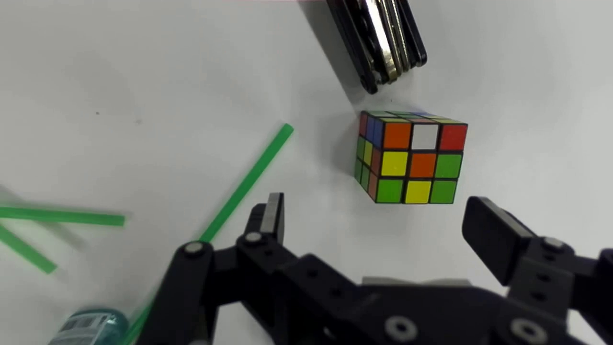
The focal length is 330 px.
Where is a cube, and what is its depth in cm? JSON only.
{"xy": [409, 157], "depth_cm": 19.9}
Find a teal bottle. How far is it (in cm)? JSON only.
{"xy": [94, 326], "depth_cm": 26.1}
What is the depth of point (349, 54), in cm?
22.5
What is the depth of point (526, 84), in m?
0.251
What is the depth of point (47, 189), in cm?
24.6
